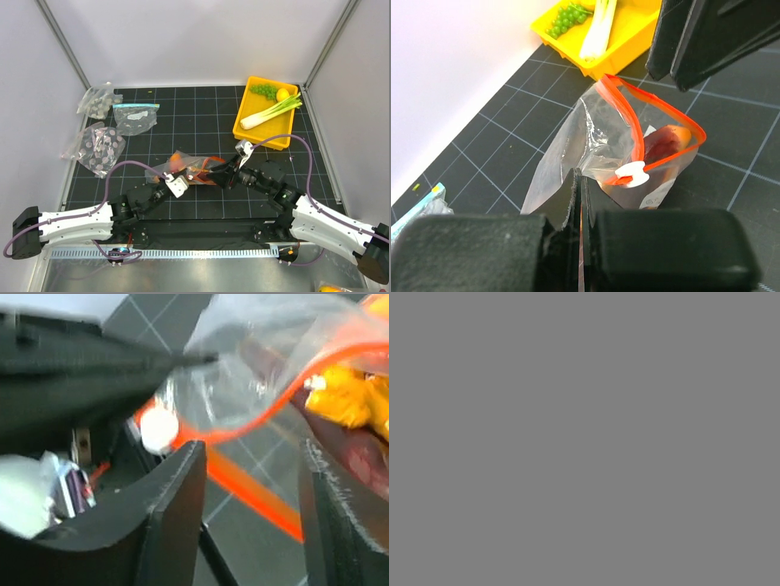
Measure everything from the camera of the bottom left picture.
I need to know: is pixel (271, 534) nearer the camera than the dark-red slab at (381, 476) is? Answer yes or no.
No
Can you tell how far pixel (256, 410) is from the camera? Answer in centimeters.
20.1 centimeters.
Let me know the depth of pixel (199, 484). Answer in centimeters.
I'd estimate 13.5 centimeters.
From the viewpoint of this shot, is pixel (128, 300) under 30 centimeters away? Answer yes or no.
No
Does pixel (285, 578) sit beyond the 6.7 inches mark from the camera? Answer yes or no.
Yes
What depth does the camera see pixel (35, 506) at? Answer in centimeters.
It's about 65.0 centimeters away.
